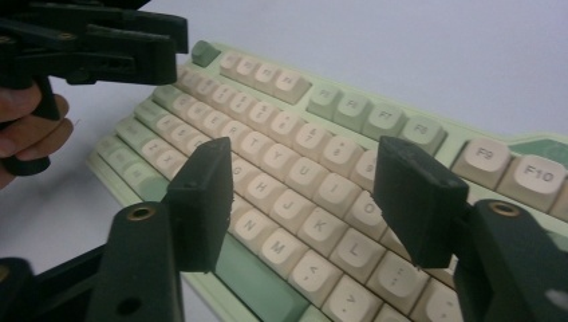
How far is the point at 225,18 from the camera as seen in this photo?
337 mm

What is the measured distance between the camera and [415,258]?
0.077 m

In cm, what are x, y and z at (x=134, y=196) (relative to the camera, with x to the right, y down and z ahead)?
(-9.3, 2.2, 18.1)

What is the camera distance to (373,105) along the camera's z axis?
0.157m

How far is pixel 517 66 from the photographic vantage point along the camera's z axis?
0.638 ft

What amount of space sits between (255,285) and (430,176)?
0.292ft

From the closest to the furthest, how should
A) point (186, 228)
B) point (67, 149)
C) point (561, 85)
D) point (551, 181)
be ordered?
point (186, 228) < point (551, 181) < point (561, 85) < point (67, 149)

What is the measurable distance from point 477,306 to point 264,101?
0.158 meters

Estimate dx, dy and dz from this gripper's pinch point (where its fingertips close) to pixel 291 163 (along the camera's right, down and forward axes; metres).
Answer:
(-0.005, -0.005, 0.043)

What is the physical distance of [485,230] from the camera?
0.061 m

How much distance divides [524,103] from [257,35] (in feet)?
0.758

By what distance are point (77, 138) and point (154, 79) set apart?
0.172 metres

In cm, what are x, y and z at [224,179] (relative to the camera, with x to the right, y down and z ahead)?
(-1.9, 0.6, 9.3)

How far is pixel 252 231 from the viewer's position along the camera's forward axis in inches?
5.49

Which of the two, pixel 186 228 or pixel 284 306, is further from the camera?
pixel 284 306

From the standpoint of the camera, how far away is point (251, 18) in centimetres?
32.2

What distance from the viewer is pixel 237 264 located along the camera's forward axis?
134mm

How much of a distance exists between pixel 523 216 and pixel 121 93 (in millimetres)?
330

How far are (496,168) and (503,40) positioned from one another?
0.148m

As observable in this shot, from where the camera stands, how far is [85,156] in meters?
0.252

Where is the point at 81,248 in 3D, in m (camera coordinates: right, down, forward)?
(-0.137, 0.060, 0.196)

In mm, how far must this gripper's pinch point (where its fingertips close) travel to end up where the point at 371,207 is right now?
38

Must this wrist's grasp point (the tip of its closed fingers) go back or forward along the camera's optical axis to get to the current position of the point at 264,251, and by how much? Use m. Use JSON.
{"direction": "forward", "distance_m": 0.020}

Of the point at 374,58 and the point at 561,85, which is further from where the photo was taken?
the point at 374,58

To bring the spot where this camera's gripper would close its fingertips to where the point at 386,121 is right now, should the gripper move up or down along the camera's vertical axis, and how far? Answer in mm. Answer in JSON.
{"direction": "up", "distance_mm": 26}

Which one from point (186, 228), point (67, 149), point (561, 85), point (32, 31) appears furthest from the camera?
point (67, 149)
